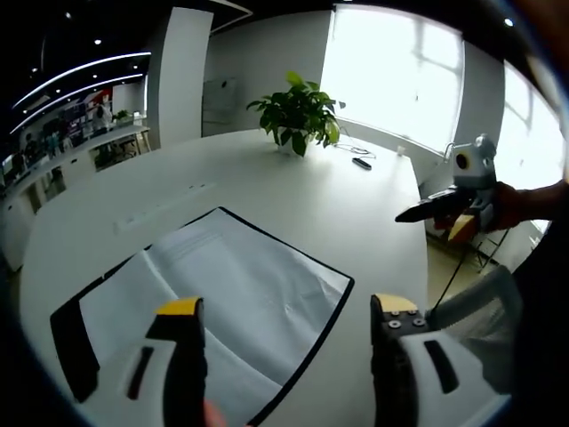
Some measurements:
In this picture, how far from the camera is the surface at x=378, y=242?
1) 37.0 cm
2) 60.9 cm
1) 37.0 cm
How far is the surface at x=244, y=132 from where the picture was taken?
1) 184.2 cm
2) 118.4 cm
2) 118.4 cm
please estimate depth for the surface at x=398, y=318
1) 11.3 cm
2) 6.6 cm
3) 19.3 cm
2) 6.6 cm
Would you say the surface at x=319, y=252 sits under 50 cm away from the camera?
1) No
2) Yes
2) Yes
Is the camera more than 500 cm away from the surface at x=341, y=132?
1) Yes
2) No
2) No
